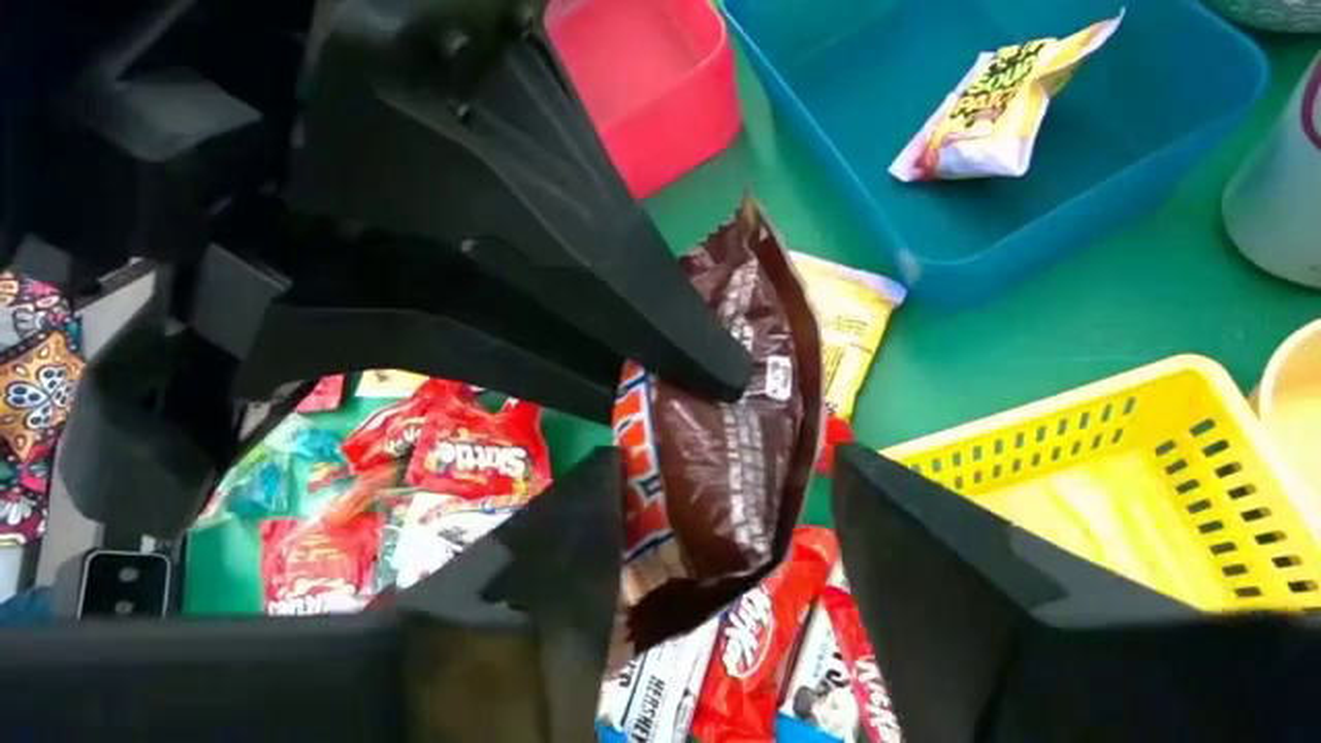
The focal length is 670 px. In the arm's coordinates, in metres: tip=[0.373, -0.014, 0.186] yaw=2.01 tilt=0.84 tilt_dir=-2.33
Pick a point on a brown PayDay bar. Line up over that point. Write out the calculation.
Brown PayDay bar: pixel (717, 455)
Going straight down, the gripper lands at: (722, 485)
Offset right in the picture ≈ 0.001 m
Offset up in the picture ≈ 0.003 m
Picture right, in the arm's axes = (cos(yaw), sin(yaw)) = (cos(2.01), sin(2.01)) = (-0.425, 0.905)
Picture up, in the arm's axes = (-sin(yaw), cos(yaw)) = (-0.905, -0.425)
Move = offset right × picture right + offset up × picture up = 0.001 × (-0.425, 0.905) + 0.003 × (-0.905, -0.425) = (-0.003, 0.000) m
Target = tip + move = (0.373, -0.014) + (-0.003, 0.000) = (0.370, -0.014) m
Distance to move = √((-0.003)² + 0.000²) = 0.003 m
Already lined up (within 0.02 m)? 0.003 < 0.02, so yes
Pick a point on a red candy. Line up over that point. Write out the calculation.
Red candy: pixel (764, 618)
Going straight down, the gripper lands at: (722, 485)
Offset right in the picture ≈ -0.035 m (measured in the arm's xy plane; from this camera angle, the point appears right of the landing spot)
Offset up in the picture ≈ -0.010 m
Picture right, in the arm's axes = (cos(yaw), sin(yaw)) = (cos(2.01), sin(2.01)) = (-0.425, 0.905)
Picture up, in the arm's axes = (-sin(yaw), cos(yaw)) = (-0.905, -0.425)
Move = offset right × picture right + offset up × picture up = -0.035 × (-0.425, 0.905) + (-0.010) × (-0.905, -0.425) = (0.024, -0.027) m
Target = tip + move = (0.373, -0.014) + (0.024, -0.027) = (0.397, -0.041) m
Distance to move = √(0.024² + (-0.027)²) = 0.036 m
Already lined up (within 0.02 m)? 0.036 ≥ 0.02, so no
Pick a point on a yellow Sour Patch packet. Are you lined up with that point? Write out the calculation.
Yellow Sour Patch packet: pixel (975, 141)
Going straight down, the gripper lands at: (722, 485)
Offset right in the picture ≈ 0.070 m
Offset up in the picture ≈ 0.168 m
Picture right, in the arm's axes = (cos(yaw), sin(yaw)) = (cos(2.01), sin(2.01)) = (-0.425, 0.905)
Picture up, in the arm's axes = (-sin(yaw), cos(yaw)) = (-0.905, -0.425)
Move = offset right × picture right + offset up × picture up = 0.070 × (-0.425, 0.905) + 0.168 × (-0.905, -0.425) = (-0.182, -0.008) m
Target = tip + move = (0.373, -0.014) + (-0.182, -0.008) = (0.191, -0.022) m
Distance to move = √((-0.182)² + (-0.008)²) = 0.182 m
Lined up (within 0.02 m)? 0.182 ≥ 0.02, so no
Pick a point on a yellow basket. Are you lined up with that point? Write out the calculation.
Yellow basket: pixel (1130, 467)
Going straight down, the gripper lands at: (722, 485)
Offset right in the picture ≈ 0.101 m
Offset up in the picture ≈ 0.040 m
Picture right, in the arm's axes = (cos(yaw), sin(yaw)) = (cos(2.01), sin(2.01)) = (-0.425, 0.905)
Picture up, in the arm's axes = (-sin(yaw), cos(yaw)) = (-0.905, -0.425)
Move = offset right × picture right + offset up × picture up = 0.101 × (-0.425, 0.905) + 0.040 × (-0.905, -0.425) = (-0.079, 0.074) m
Target = tip + move = (0.373, -0.014) + (-0.079, 0.074) = (0.294, 0.060) m
Distance to move = √((-0.079)² + 0.074²) = 0.108 m
Lined up (within 0.02 m)? 0.108 ≥ 0.02, so no
